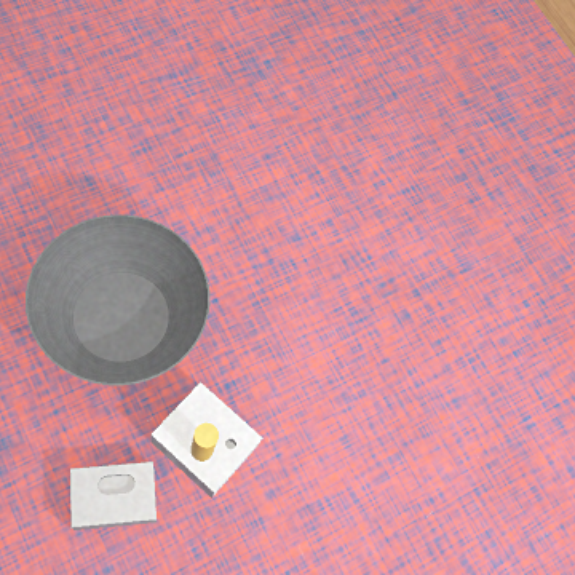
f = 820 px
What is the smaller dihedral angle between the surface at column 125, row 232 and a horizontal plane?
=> 60 degrees
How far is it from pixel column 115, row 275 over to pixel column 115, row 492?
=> 20 cm
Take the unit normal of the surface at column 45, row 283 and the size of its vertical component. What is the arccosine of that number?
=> 59 degrees
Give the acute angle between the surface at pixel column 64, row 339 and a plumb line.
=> 37 degrees
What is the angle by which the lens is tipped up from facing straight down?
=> 23 degrees
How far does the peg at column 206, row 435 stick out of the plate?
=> 6 cm
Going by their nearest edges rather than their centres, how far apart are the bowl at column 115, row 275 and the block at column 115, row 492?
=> 7 cm
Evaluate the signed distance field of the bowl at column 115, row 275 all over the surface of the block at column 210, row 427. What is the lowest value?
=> 3 cm
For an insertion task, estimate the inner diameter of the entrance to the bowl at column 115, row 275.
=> 15 cm
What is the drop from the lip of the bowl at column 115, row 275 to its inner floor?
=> 5 cm
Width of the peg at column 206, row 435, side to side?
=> 2 cm
